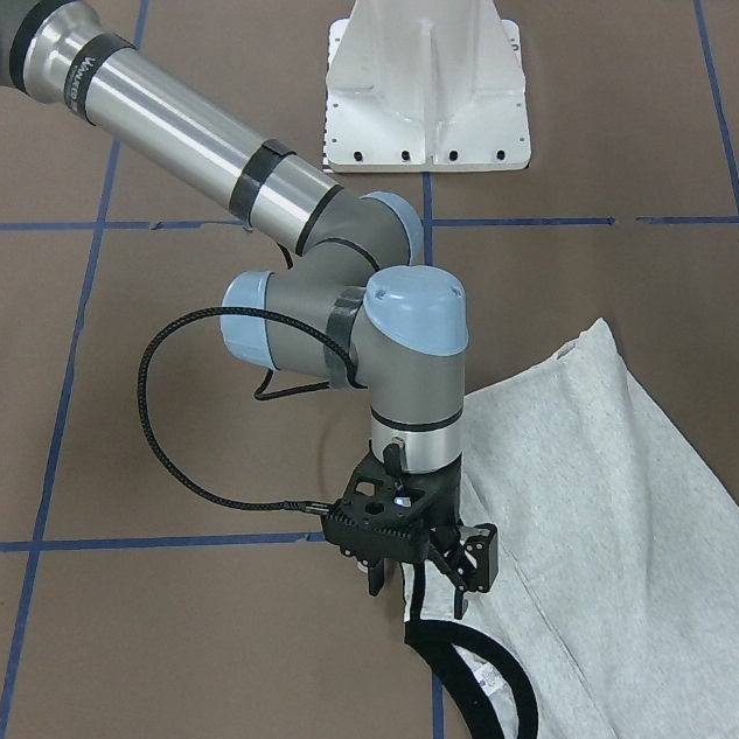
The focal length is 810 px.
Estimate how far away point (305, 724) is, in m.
0.753
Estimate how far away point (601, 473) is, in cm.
85.9
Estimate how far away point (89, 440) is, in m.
0.857
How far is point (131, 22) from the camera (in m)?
1.121
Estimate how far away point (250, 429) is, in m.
0.875
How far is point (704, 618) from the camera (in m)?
0.807
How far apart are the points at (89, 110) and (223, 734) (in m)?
0.571
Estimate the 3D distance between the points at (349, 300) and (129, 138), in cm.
27.7
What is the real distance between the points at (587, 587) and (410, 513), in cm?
26.5
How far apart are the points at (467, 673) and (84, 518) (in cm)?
41.9
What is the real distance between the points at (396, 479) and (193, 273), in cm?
47.7
